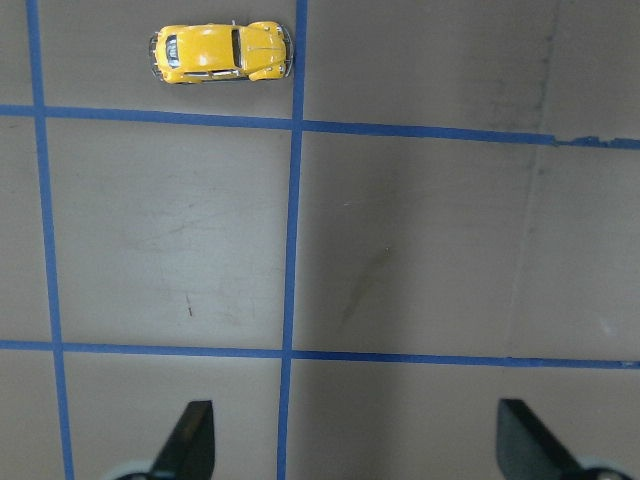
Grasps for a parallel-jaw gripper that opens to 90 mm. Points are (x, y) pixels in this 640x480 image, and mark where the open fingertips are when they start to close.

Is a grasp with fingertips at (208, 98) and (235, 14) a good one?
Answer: Yes

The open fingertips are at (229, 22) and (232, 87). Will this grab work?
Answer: Yes

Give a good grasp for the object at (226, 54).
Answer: [[219, 16], [227, 92]]

